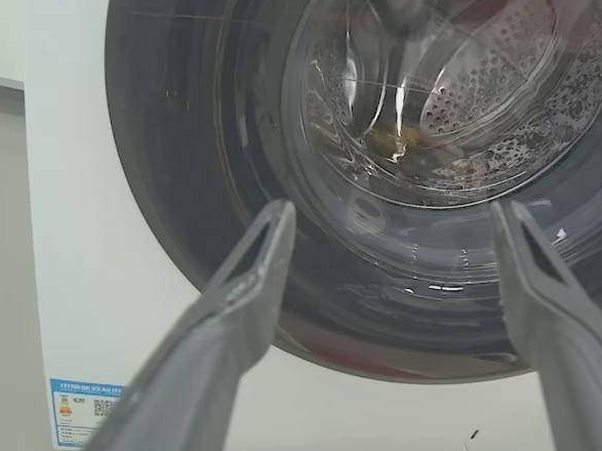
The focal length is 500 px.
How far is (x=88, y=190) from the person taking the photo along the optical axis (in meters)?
0.39

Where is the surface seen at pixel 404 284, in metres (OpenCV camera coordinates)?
(0.089, 0.050, 0.422)

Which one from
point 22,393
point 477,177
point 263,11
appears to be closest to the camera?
point 263,11

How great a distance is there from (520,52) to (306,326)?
279mm

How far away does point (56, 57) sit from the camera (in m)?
0.33

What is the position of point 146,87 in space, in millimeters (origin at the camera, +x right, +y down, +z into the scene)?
(-93, -85, 323)

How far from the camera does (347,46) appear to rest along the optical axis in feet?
1.14

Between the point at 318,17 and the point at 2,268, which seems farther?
the point at 2,268

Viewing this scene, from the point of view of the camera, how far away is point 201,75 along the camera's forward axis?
32.2 cm

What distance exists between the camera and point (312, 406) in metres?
0.55

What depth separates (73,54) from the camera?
1.074ft

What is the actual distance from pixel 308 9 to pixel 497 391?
1.449 feet

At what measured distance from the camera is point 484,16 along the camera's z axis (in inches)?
13.24

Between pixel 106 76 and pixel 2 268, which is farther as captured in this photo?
pixel 2 268

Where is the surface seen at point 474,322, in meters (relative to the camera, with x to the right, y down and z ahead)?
(0.152, 0.086, 0.426)

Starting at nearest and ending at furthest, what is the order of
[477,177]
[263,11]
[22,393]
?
[263,11] < [477,177] < [22,393]

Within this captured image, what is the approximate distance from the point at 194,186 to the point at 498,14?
0.816 feet

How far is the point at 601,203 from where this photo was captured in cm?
38.7

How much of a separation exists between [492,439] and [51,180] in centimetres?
55.1

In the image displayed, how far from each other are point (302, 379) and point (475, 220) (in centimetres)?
24.2

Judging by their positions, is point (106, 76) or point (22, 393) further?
point (22, 393)

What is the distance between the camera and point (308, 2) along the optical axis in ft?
1.01

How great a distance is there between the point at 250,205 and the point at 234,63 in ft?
0.35
